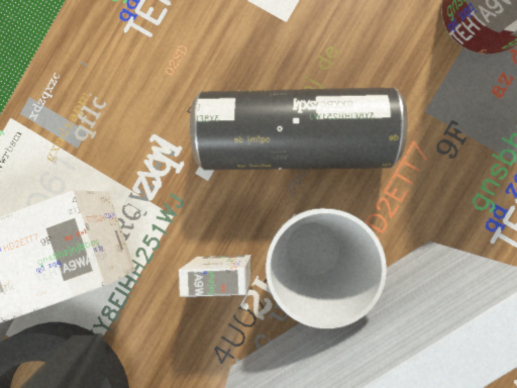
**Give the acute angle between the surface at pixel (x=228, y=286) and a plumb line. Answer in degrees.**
90°.

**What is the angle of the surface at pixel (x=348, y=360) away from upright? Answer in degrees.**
0°.

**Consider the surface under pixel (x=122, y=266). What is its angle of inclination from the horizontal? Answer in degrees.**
90°.

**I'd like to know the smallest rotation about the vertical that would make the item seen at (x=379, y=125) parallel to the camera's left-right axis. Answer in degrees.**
0°.

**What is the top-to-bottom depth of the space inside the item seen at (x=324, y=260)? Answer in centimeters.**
7 centimeters.

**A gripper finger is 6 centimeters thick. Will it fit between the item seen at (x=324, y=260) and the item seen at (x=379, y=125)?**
No.

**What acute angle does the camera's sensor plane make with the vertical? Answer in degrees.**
87°.

